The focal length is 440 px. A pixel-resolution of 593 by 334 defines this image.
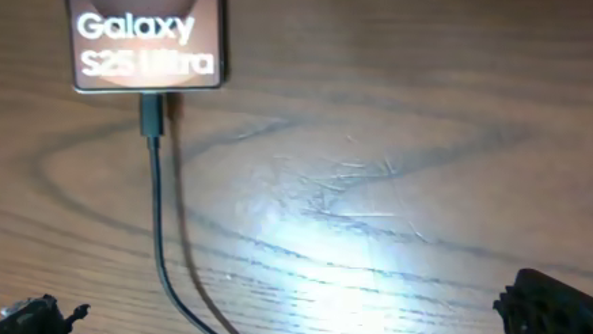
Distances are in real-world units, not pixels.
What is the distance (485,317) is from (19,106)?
0.302 meters

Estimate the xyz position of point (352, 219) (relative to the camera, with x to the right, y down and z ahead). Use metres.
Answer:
(0.029, 0.028, 0.237)

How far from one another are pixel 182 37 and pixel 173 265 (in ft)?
0.451

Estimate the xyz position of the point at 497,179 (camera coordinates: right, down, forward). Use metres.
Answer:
(0.096, 0.006, 0.217)

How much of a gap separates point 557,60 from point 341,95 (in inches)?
3.83

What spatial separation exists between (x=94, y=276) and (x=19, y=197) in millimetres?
75

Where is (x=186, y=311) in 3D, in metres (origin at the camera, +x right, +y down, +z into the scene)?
(-0.069, 0.091, 0.274)

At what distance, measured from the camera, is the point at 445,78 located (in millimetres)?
213

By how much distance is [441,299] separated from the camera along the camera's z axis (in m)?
0.235

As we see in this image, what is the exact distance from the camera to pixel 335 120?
229mm

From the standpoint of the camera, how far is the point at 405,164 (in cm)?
22.5

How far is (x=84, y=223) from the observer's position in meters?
0.279

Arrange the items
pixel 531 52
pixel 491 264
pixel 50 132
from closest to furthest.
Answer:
pixel 531 52
pixel 491 264
pixel 50 132

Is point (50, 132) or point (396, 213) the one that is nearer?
point (396, 213)

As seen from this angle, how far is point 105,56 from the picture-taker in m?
0.225

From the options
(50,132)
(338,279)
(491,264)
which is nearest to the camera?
(491,264)

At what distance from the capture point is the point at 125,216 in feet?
0.890

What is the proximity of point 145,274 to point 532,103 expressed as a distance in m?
0.237

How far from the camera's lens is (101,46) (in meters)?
0.224

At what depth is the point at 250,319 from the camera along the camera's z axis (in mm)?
265

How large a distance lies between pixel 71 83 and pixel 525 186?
258mm

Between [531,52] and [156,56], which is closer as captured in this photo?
[531,52]

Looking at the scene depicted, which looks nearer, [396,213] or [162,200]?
[396,213]
